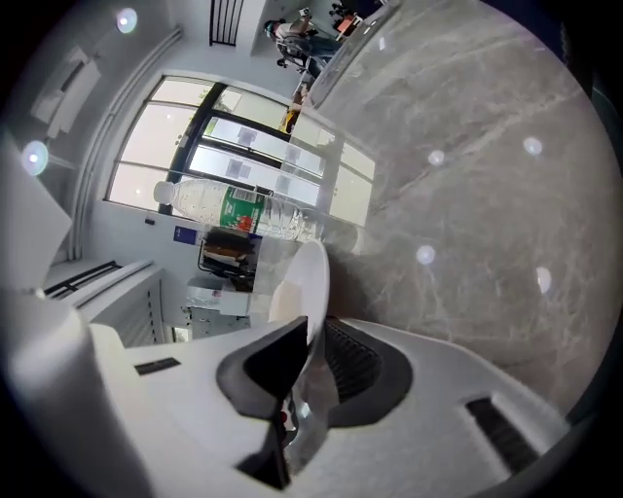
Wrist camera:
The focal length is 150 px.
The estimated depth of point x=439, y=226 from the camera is 6.9 centimetres.
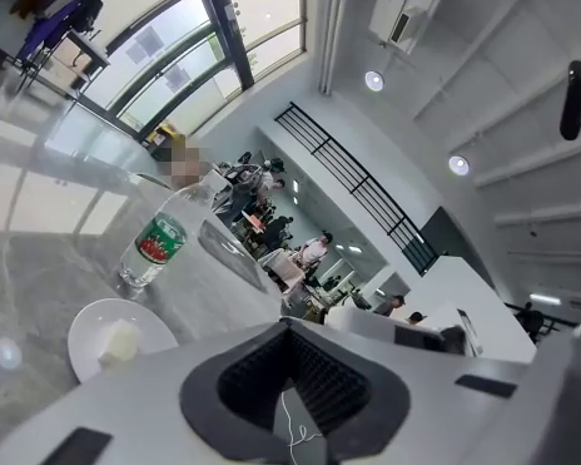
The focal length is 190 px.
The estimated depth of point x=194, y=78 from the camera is 276.0 centimetres.
